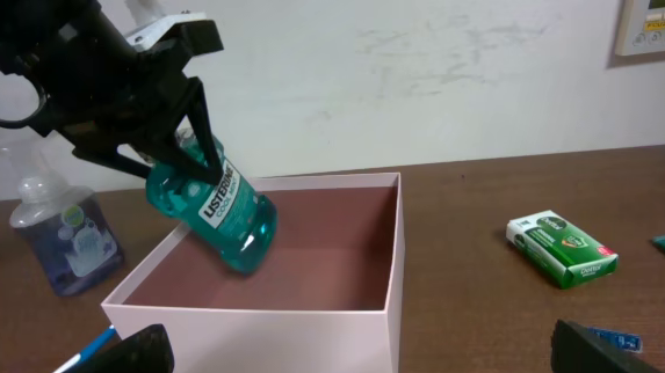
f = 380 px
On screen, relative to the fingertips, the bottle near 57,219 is higher.
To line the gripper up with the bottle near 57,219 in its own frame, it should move 0.311 m to the left and 0.103 m down.
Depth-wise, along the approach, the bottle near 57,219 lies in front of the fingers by 0.277 m.
